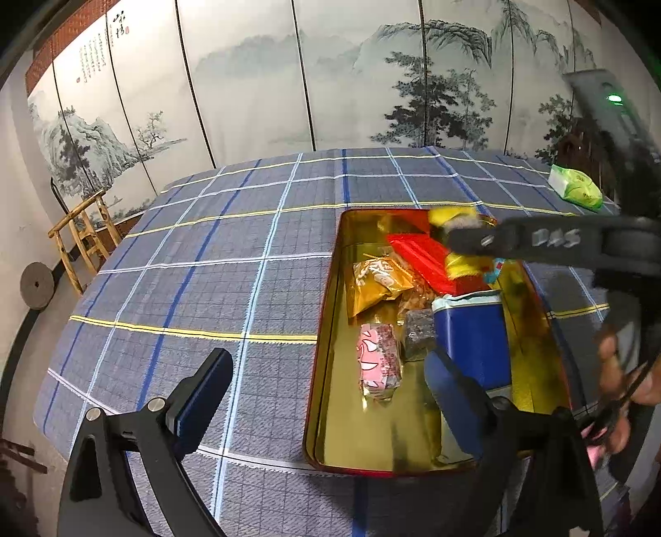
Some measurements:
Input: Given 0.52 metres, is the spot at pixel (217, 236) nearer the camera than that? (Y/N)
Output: Y.
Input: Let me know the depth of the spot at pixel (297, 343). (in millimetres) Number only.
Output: 211
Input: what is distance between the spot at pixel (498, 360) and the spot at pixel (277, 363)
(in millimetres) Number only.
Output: 169
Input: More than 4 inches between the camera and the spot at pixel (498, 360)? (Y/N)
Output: Y.
